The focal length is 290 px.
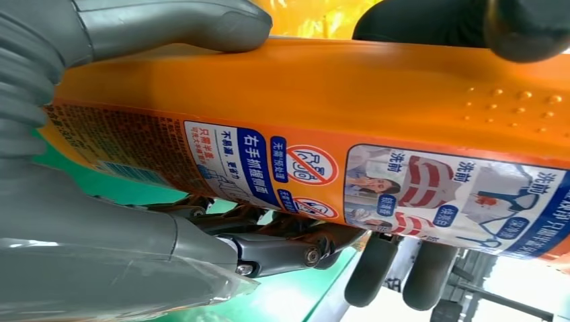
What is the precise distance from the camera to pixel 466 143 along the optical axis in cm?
7.5

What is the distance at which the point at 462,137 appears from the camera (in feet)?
0.245

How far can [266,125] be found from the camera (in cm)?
9.1

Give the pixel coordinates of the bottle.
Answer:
(377,134)
